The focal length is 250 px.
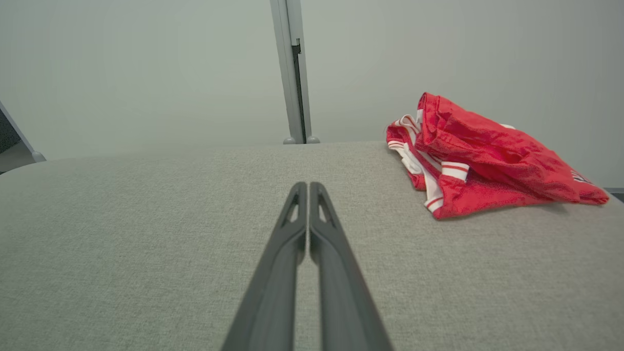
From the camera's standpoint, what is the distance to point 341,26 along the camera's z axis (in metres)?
0.574

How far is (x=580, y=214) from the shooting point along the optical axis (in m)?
0.247

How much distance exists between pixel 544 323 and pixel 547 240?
0.296ft

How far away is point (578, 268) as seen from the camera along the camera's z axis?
0.197 metres

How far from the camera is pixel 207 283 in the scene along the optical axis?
0.212 metres

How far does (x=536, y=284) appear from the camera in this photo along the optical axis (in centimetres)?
18.9

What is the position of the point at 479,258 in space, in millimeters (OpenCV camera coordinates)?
(144, 71, 212)

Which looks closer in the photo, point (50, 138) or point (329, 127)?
point (329, 127)

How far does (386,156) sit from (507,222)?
0.570 feet

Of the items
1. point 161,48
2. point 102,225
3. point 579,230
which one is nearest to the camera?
point 579,230

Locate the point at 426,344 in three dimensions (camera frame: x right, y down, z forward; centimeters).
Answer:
(7.6, 11.2, 16.4)

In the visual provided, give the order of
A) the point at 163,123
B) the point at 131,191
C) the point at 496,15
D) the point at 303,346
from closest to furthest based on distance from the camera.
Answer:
the point at 303,346, the point at 131,191, the point at 496,15, the point at 163,123

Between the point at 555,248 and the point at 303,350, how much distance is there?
233 mm

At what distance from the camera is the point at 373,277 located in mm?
204

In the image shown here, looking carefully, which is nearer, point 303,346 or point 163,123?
point 303,346

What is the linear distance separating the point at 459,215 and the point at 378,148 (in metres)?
0.187

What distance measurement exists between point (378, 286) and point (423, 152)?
19.8 cm

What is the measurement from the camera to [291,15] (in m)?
0.573

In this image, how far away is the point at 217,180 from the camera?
0.346 metres

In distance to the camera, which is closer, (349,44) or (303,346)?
(303,346)

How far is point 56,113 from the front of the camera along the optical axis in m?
0.775

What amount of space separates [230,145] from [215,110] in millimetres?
112

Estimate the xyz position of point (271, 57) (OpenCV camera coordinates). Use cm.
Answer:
(-10.2, -29.7, 62.6)
